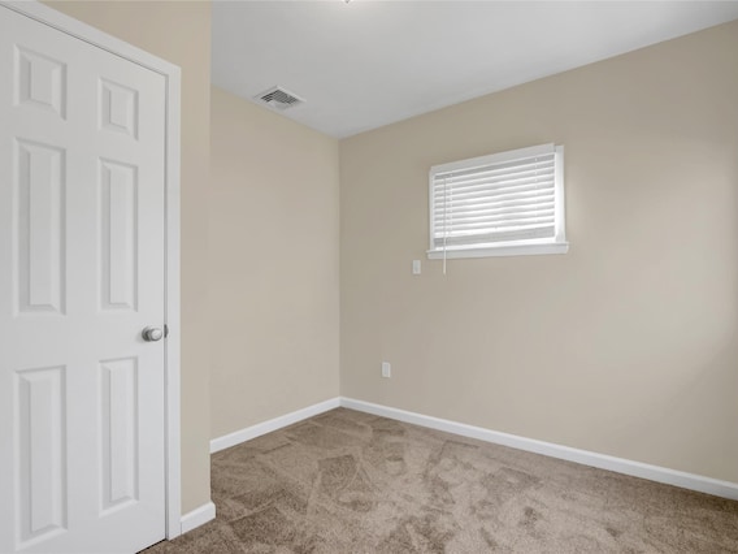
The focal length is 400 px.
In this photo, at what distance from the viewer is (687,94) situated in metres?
2.25

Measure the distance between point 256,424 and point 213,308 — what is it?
0.97 meters

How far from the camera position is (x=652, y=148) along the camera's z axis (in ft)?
7.70

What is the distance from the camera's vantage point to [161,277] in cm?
186

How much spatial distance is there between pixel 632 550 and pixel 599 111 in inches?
94.9

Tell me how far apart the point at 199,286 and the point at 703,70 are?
2967 millimetres

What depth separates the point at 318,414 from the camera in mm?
3617

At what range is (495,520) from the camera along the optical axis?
6.45 feet

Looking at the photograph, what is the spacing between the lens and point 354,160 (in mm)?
3792

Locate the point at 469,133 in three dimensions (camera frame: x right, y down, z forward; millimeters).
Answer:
(780, -1105, 3088)

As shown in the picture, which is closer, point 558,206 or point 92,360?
point 92,360

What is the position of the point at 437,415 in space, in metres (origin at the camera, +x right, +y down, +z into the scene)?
(0.55, 1.12, 3.24)

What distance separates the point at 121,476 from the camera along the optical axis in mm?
1722

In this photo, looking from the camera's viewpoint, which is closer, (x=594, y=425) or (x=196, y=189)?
(x=196, y=189)

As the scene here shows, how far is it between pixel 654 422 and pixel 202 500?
2.54m

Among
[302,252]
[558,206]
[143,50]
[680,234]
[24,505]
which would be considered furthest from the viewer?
[302,252]

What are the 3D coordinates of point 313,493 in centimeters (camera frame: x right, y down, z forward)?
(-30, 121, 226)

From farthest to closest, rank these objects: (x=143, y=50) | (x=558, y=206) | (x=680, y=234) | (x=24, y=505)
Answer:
(x=558, y=206), (x=680, y=234), (x=143, y=50), (x=24, y=505)

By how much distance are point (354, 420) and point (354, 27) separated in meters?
2.87

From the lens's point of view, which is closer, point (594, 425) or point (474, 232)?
point (594, 425)

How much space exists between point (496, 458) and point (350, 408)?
150 cm

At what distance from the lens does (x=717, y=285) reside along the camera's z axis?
2.15 metres

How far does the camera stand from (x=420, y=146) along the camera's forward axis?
3359 millimetres
